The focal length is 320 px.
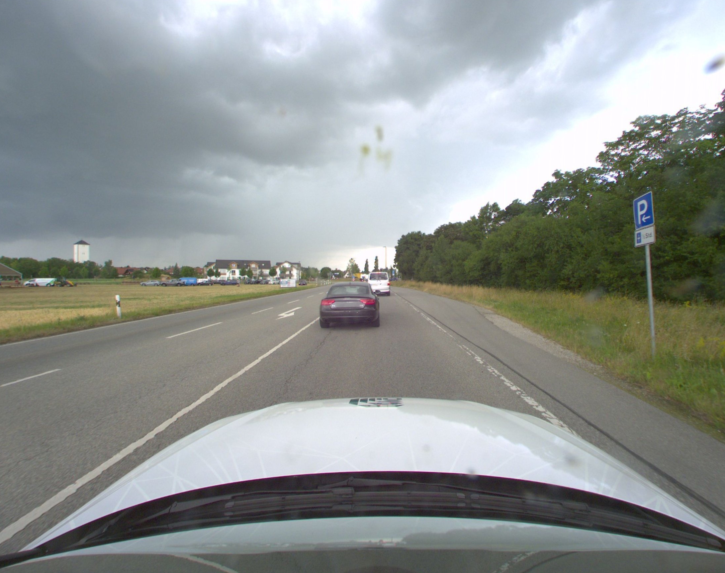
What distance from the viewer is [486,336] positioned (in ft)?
26.4

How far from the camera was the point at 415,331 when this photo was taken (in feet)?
29.1

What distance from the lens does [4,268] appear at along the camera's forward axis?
67.4 metres

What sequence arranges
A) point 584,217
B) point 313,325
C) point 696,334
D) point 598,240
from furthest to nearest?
point 584,217 → point 598,240 → point 313,325 → point 696,334

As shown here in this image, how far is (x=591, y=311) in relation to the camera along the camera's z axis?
12095 millimetres

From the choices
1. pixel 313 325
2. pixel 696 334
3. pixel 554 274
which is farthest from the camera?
pixel 554 274

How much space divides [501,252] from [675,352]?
23220 mm

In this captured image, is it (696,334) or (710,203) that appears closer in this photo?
(696,334)

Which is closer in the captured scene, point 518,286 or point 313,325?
point 313,325

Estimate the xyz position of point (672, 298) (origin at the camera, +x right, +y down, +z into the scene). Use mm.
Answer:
(13296, 511, 13501)

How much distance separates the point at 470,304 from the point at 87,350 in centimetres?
1693

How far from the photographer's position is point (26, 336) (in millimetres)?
9544

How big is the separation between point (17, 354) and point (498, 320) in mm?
13454

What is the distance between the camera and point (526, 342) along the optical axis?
743cm

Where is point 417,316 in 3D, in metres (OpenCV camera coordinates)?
(2.10, 1.13, 12.21)

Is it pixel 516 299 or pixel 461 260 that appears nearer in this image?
pixel 516 299

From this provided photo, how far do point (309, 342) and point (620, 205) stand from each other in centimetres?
2158

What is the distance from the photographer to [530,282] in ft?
78.8

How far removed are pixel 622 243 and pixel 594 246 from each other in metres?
5.18

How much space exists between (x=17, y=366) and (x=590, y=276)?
22.4 m

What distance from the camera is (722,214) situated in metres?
11.2

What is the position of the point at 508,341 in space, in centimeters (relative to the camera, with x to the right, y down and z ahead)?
(341, 127, 749)

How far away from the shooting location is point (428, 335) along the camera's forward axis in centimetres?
826
